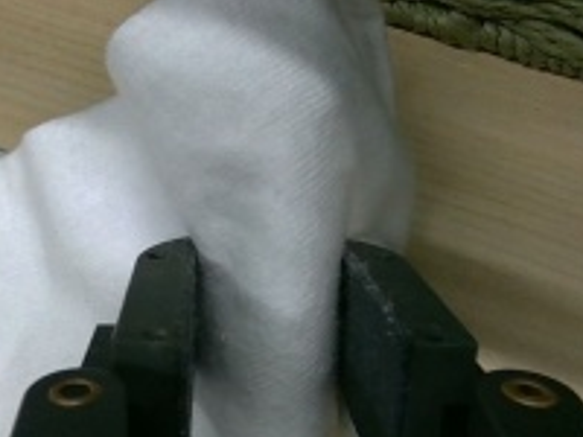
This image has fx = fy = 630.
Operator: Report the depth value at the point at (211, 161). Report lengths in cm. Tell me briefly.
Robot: Roughly 9.4 centimeters from the viewpoint.
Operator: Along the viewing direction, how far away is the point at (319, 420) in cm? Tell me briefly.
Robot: Somewhere near 9.7 centimeters.
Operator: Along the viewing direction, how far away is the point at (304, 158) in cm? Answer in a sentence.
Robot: It's about 9.1 centimeters away.
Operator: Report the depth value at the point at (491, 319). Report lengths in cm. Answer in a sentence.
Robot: It's roughly 13.5 centimeters from the lens.
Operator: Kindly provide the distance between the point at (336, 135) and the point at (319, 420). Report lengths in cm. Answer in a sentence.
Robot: My estimate is 4.3 centimeters.
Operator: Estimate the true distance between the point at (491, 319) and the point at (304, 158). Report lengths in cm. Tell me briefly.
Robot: Looks like 6.5 centimeters.
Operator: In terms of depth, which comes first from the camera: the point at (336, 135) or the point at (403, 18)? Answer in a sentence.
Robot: The point at (336, 135) is closer to the camera.
